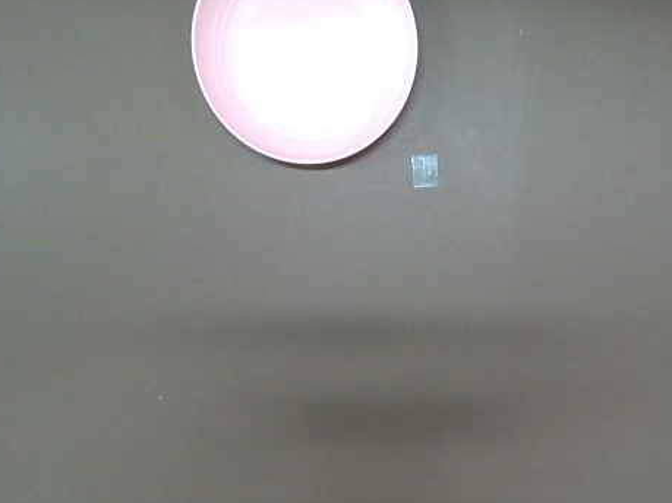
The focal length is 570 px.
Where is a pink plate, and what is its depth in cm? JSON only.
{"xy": [302, 62], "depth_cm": 51.3}
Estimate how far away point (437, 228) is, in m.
0.548
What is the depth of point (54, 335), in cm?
56.4
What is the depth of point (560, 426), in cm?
58.6
